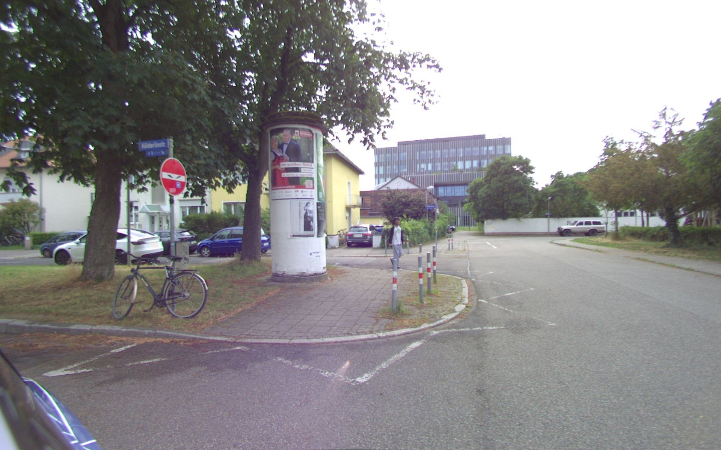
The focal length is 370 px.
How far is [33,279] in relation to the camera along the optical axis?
10479mm

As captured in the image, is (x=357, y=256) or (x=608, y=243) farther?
(x=608, y=243)

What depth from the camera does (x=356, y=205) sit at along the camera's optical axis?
32.1 metres

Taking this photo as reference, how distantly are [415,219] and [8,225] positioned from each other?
33753 mm

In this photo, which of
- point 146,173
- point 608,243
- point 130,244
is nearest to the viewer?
point 146,173

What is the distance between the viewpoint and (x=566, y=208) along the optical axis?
151 ft

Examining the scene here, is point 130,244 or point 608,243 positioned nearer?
point 130,244

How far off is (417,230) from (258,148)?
54.2 ft

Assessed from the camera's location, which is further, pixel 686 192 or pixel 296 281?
pixel 686 192

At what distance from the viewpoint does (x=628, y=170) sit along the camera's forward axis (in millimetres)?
17492

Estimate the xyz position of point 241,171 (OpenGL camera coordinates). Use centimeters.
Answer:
(-367, 164, -1214)

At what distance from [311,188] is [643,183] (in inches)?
663

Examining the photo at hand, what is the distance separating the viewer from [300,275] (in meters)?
8.89

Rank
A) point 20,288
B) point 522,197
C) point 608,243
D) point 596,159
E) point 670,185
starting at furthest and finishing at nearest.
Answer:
point 522,197
point 596,159
point 608,243
point 670,185
point 20,288

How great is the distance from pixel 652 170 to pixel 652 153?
1.33 metres

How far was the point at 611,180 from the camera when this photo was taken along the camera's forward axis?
1889 cm

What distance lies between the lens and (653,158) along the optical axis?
1890 centimetres

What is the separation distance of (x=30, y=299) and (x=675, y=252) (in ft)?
76.2

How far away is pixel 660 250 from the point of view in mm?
18214

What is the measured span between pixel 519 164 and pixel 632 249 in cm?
2728

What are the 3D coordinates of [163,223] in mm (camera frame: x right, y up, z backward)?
(-15755, 38, -30851)

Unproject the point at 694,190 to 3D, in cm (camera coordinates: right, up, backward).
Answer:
(1442, 138, -1590)

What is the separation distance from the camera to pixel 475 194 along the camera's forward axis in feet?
166
